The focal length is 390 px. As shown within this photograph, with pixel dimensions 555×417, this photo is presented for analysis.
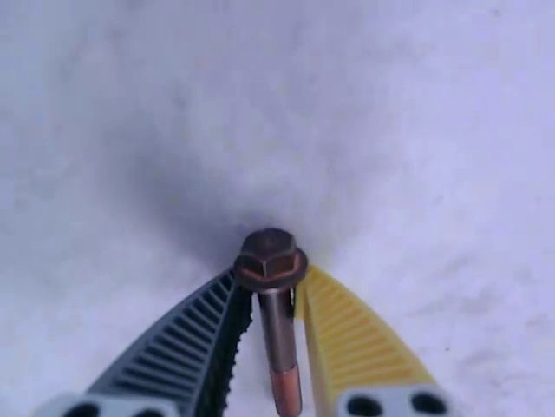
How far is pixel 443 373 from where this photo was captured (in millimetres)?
142

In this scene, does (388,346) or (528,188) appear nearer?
(388,346)

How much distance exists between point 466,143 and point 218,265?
82mm

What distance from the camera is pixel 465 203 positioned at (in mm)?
120

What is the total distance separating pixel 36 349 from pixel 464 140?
5.73 inches

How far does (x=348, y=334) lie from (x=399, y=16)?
81mm

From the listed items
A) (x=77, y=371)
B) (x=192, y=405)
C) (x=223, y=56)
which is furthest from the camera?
(x=77, y=371)

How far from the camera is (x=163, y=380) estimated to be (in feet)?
0.271

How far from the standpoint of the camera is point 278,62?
0.102 meters

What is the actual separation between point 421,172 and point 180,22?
0.253 feet

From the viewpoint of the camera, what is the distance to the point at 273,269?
0.353 ft

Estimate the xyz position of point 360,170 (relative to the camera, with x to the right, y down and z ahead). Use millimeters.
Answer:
(24, -11, 113)

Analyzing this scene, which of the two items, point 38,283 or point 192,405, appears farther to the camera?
point 38,283

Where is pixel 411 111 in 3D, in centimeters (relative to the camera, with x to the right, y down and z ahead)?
(3.7, -2.7, 10.9)

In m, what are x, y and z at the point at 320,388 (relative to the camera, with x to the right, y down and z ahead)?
(0.009, 0.039, 0.086)

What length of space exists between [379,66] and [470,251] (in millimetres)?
65

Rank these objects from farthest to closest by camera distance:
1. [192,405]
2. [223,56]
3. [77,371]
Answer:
[77,371] > [223,56] > [192,405]

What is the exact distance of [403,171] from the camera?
0.115 metres

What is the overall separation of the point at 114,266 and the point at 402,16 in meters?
0.106

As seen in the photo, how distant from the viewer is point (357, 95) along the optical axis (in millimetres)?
107

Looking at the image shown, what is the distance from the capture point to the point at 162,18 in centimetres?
9.6

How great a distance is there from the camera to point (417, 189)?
117 mm
